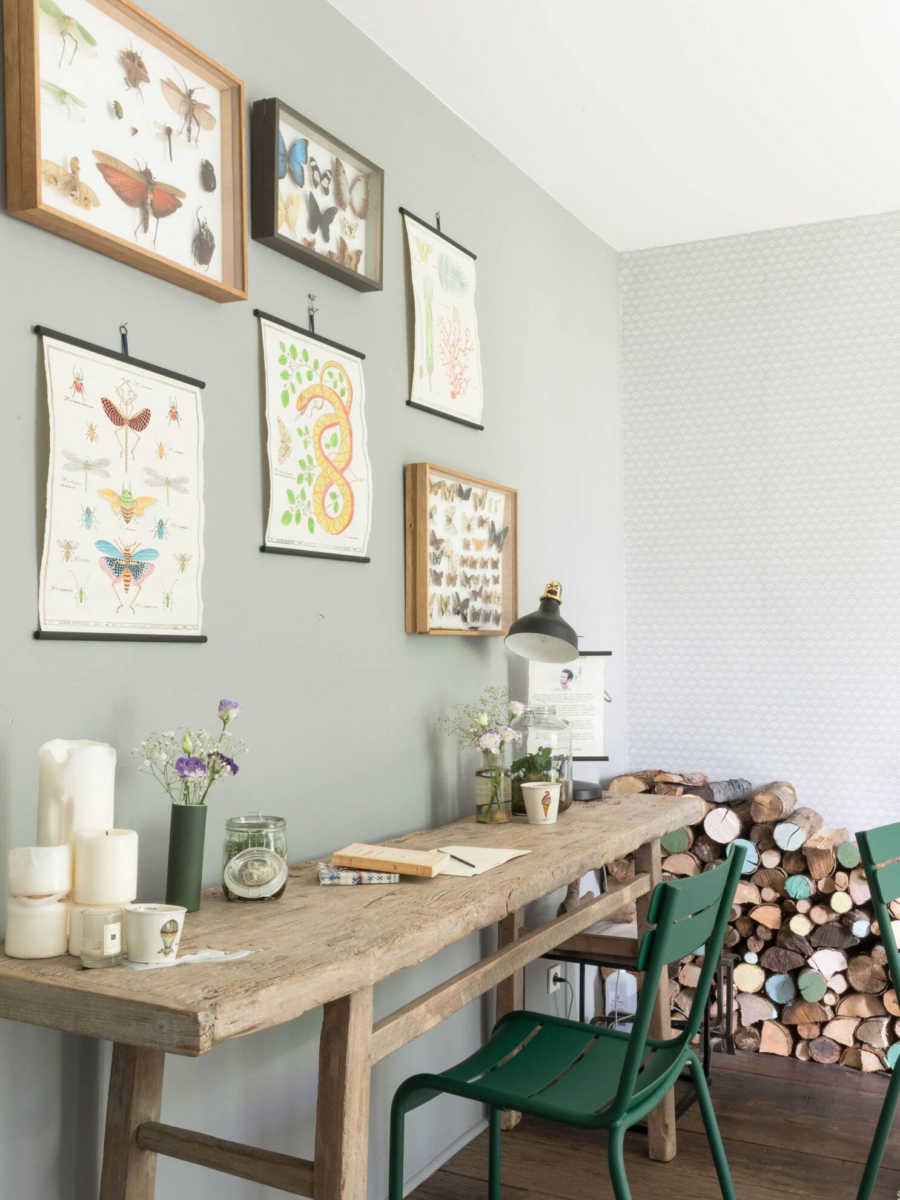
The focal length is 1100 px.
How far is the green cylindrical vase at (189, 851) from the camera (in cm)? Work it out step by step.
Edges: (194, 805), (187, 911)
Physical size ~ 15.8 cm
Size in pixels = sqrt((194 - 187)**2 + (911 - 805)**2) = 106 px
Depth = focal length * physical size / size in pixels = 1100 * 15.8 / 106 = 164.0 cm
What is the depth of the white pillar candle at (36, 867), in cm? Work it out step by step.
Edges: (8, 870), (71, 870)
Physical size ~ 7.9 cm
Size in pixels = 71 - 8 = 63 px
Depth = focal length * physical size / size in pixels = 1100 * 7.9 / 63 = 137.9 cm
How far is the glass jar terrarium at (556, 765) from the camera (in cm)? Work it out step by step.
Edges: (526, 708), (526, 814)
Physical size ~ 26.0 cm
Size in pixels = 814 - 708 = 106 px
Depth = focal length * physical size / size in pixels = 1100 * 26.0 / 106 = 269.8 cm
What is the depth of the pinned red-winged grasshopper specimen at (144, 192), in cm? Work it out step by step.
Edges: (104, 152), (158, 225)
Physical size ~ 14.4 cm
Size in pixels = sqrt((158 - 104)**2 + (225 - 152)**2) = 91 px
Depth = focal length * physical size / size in pixels = 1100 * 14.4 / 91 = 174.1 cm
